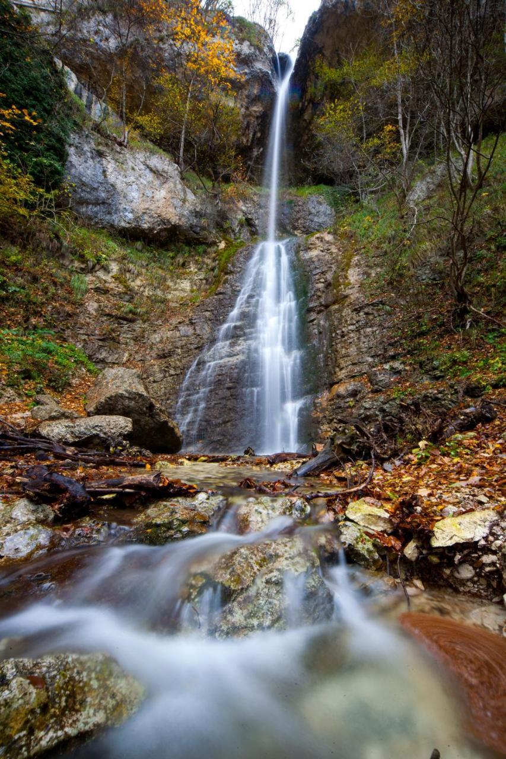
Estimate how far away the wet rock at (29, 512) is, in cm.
278.9
